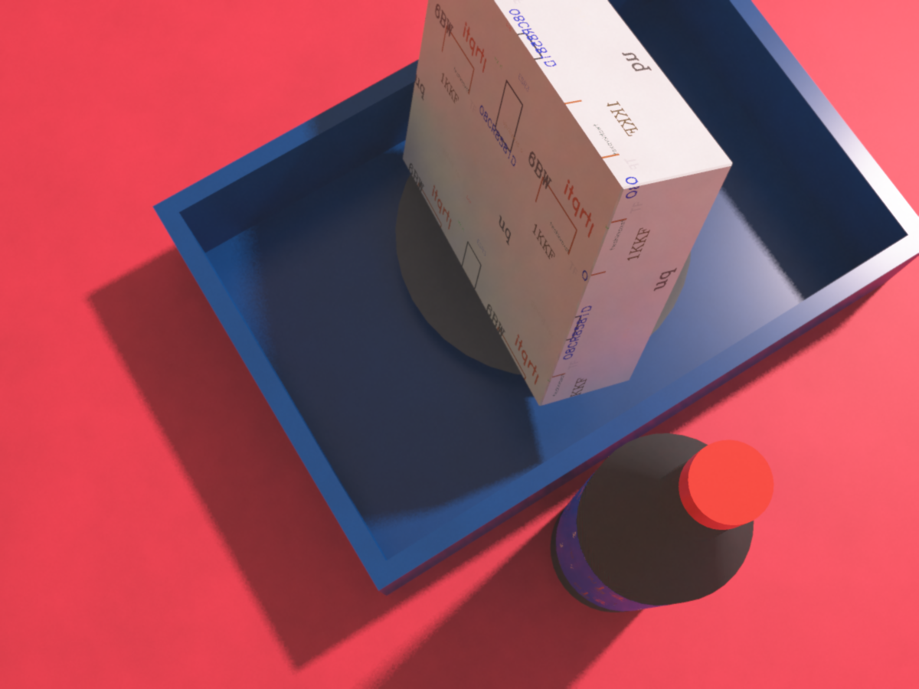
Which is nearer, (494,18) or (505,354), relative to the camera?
(494,18)

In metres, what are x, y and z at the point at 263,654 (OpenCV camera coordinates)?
(-0.116, 0.185, 0.666)

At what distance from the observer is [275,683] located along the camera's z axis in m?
0.662

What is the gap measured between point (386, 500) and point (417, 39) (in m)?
0.317

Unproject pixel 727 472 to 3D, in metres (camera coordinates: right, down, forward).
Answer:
(0.094, 0.045, 0.393)

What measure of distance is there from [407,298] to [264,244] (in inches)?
3.94

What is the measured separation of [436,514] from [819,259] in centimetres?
29.8

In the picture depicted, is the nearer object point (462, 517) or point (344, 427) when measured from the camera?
point (462, 517)

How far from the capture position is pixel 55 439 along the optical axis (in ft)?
2.292

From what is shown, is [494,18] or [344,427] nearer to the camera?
[494,18]

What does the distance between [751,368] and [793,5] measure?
0.865ft

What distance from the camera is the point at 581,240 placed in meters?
0.524

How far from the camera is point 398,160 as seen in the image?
0.744 m

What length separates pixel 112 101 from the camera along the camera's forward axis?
757mm

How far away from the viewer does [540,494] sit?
0.656 meters

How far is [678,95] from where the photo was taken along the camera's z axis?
52.5cm

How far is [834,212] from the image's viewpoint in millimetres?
719

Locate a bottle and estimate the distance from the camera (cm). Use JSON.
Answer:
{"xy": [661, 523], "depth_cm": 45.0}
